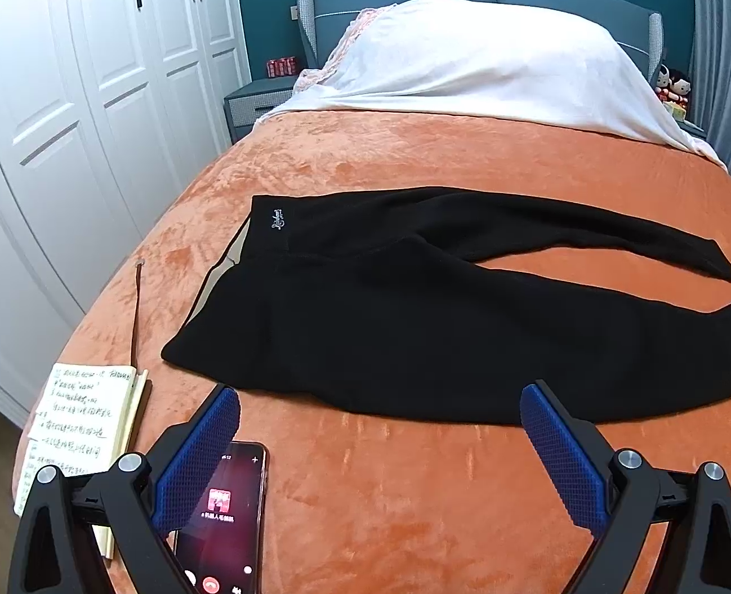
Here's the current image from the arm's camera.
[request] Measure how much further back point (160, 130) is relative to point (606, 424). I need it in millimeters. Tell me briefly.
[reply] Depth difference is 890 millimeters.
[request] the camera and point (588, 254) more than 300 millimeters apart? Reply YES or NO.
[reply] YES
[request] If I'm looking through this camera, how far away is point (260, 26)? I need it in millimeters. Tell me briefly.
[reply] It's 1470 millimeters away.
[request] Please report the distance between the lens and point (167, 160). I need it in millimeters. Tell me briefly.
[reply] Its depth is about 1230 millimeters.
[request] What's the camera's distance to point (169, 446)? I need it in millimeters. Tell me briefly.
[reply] 74 millimeters, roughly.
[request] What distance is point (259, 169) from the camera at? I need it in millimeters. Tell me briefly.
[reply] 707 millimeters or so.
